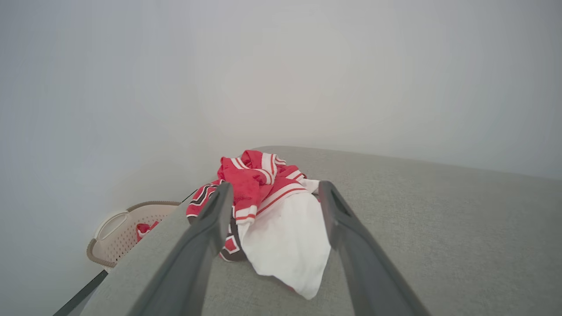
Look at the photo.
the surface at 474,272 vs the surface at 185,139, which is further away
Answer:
surface at 185,139
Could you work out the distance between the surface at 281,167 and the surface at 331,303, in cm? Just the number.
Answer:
19.2
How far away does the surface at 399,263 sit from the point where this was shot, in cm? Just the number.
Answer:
23.4
